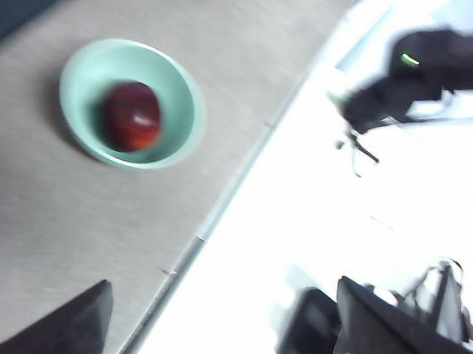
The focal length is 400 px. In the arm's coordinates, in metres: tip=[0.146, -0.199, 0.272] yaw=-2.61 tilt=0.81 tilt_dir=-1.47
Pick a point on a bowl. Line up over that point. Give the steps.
Bowl: pixel (107, 62)
Where the gripper would land: (109, 324)
Gap right in the image ~ -0.031 m
Gap up in the image ~ 0.227 m
Image right, in the arm's axes = (cos(yaw), sin(yaw)) = (cos(-2.61), sin(-2.61)) = (-0.862, -0.507)
Image up, in the arm's axes = (-sin(yaw), cos(yaw)) = (0.507, -0.862)
Move = gap right * image right + gap up * image up = -0.031 * (-0.862, -0.507) + 0.227 * (0.507, -0.862) = (0.142, -0.180) m
Goal = tip + move = (0.146, -0.199) + (0.142, -0.180) = (0.288, -0.379) m
Length of the move = sqrt(0.142**2 + (-0.180)**2) = 0.229 m
Lined up already (within 0.02 m)? 0.229 >= 0.02, so no
